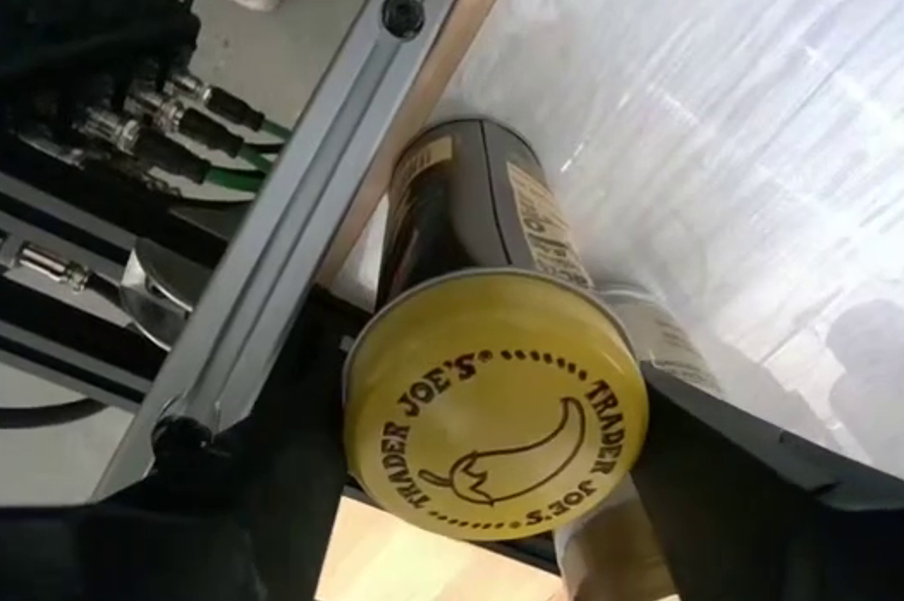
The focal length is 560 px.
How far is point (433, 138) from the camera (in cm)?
16.3
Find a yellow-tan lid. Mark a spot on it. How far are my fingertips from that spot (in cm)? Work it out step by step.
Where the fingertips would meet: at (498, 392), depth ≈ 10.9 cm
Yellow-tan lid: at (499, 412), depth ≈ 8.5 cm
Forward = object depth - fingertip depth = 8.5 - 10.9 = -2.4 cm
Right of the fingertips ≈ -0.2 cm
Down from the fingertips ≈ -0.1 cm
Straight-line distance = sqrt(forward^2 + right^2 + down^2) = sqrt((-2.4)^2 + (-0.2)^2 + (-0.1)^2) = 2.4 cm
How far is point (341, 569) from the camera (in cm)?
29.1
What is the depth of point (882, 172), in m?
0.180
